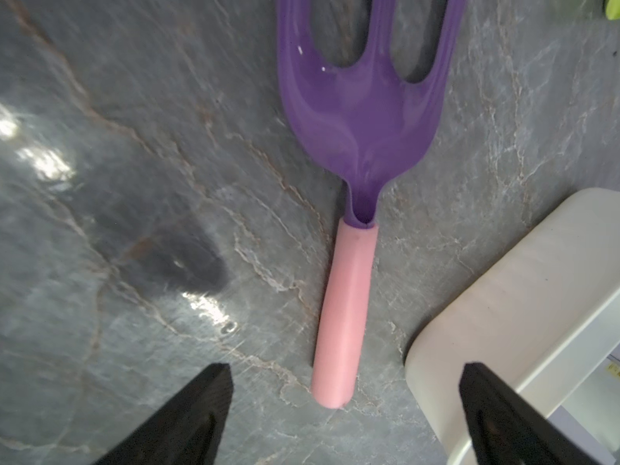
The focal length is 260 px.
**Question:** How far back from the lens is the purple fork? Round it.
**Answer:** 4 in

**Question:** Is my end effector aligned on the purple fork inside 2 in? Reply YES or NO.
**Answer:** NO

